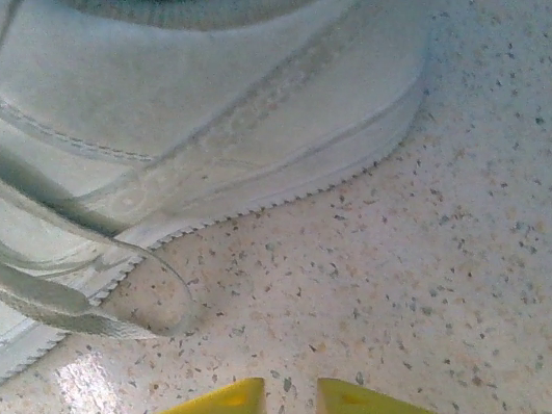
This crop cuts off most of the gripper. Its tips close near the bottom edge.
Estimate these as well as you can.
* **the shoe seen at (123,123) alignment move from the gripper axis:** left by 3.9 centimeters, up by 5.6 centimeters
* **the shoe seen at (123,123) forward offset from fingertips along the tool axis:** 2.9 centimeters
